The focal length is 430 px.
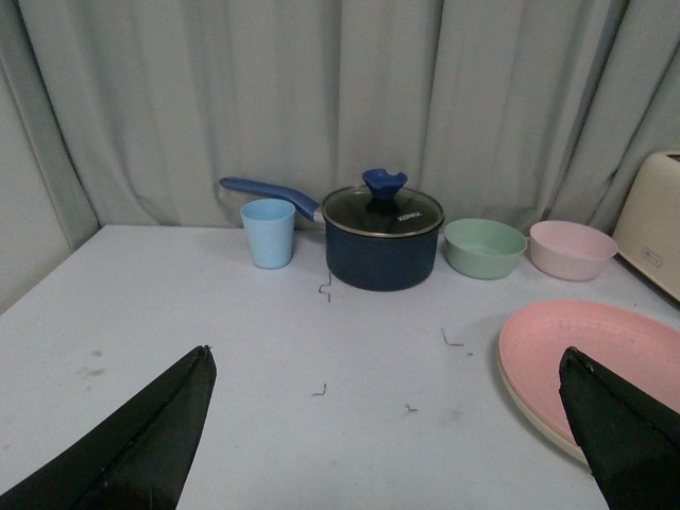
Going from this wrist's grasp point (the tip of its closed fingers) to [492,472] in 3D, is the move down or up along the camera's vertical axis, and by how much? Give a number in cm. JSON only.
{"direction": "down", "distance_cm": 15.6}

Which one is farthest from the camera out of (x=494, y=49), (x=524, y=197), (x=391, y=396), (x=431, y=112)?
(x=524, y=197)

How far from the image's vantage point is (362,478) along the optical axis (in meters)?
0.348

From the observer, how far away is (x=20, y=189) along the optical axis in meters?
0.558

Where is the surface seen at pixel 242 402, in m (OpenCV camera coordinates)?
(-0.095, 0.138, 0.414)

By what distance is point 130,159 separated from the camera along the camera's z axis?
2.128 feet

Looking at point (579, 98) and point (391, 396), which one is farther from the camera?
point (579, 98)

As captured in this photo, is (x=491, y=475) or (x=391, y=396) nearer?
(x=491, y=475)

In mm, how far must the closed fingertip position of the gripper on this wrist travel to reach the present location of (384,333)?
411

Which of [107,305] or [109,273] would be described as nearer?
[107,305]

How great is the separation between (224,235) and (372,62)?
35.2 cm

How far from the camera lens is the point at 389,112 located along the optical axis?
59.0 centimetres

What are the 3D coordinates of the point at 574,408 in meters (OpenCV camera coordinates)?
(0.052, 0.033, 0.094)

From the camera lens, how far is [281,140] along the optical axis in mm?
617

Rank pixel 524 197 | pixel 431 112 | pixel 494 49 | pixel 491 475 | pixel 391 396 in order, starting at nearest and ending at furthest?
pixel 491 475 < pixel 391 396 < pixel 494 49 < pixel 431 112 < pixel 524 197

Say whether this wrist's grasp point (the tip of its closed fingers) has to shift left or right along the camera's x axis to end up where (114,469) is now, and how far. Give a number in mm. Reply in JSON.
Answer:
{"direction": "left", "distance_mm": 43}

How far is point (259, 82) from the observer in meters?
0.567

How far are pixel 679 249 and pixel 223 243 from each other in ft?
2.103

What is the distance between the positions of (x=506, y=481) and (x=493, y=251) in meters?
0.387

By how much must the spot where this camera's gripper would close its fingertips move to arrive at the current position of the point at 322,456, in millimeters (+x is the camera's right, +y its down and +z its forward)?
(-24, 148, 264)

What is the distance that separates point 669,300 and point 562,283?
13.6 cm

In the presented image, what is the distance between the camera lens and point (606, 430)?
84 millimetres

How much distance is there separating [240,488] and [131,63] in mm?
541

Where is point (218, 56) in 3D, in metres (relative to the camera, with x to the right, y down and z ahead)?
(-0.162, -0.272, 0.562)

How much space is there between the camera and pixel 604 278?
2.015ft

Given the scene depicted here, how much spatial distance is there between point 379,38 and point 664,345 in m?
0.486

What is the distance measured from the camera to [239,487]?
0.341 m
